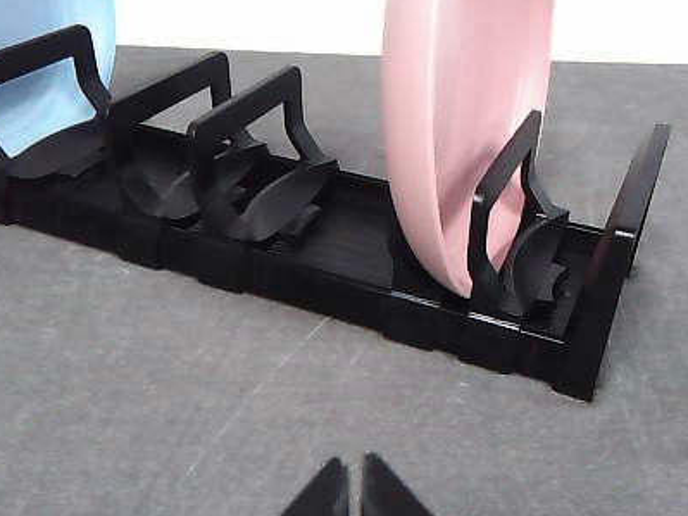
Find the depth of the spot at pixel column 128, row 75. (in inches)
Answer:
25.3in
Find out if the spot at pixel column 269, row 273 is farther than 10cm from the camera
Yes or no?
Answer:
yes
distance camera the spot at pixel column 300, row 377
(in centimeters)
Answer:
32.4cm
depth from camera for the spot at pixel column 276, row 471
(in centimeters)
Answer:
27.8cm
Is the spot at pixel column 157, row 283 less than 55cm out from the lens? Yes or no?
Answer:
yes
